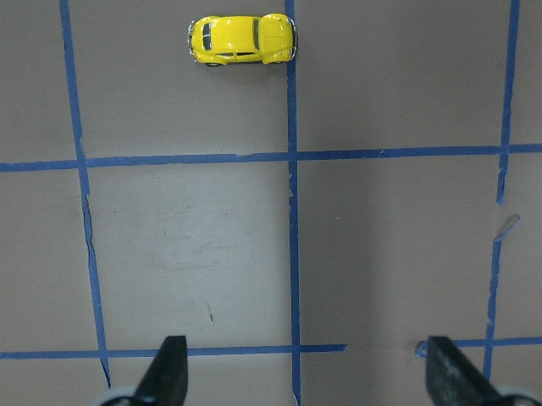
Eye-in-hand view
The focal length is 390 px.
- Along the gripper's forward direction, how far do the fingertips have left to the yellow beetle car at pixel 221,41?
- Roughly 9.8 in ahead of the tips.
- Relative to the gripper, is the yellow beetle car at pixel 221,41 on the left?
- yes
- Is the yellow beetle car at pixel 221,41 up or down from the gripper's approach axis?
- Shift up.
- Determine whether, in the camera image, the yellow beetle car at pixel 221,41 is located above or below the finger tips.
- The yellow beetle car at pixel 221,41 appears above the finger tips in the camera image.
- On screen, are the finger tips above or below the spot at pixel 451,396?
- In the photo, the finger tips are above the spot at pixel 451,396.
